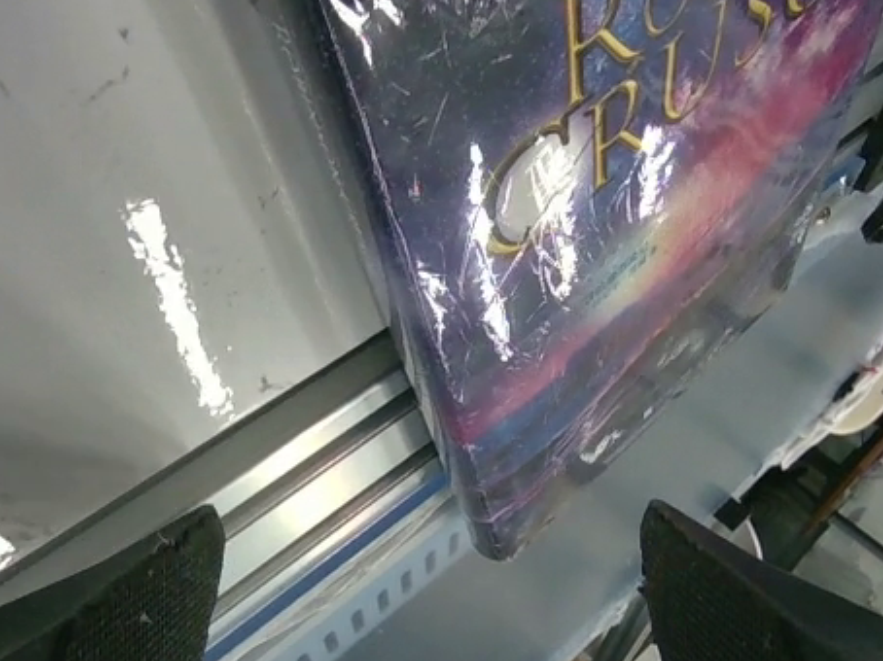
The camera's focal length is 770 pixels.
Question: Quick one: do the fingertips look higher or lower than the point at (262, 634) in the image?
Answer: The fingertips are higher in the image.

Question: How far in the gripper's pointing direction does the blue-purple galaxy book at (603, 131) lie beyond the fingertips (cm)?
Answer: 4.2 cm more.

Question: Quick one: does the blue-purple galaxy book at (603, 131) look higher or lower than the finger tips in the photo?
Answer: In the photo, the blue-purple galaxy book at (603, 131) appears higher than the finger tips.

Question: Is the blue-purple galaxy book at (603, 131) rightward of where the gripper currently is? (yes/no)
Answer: Yes.

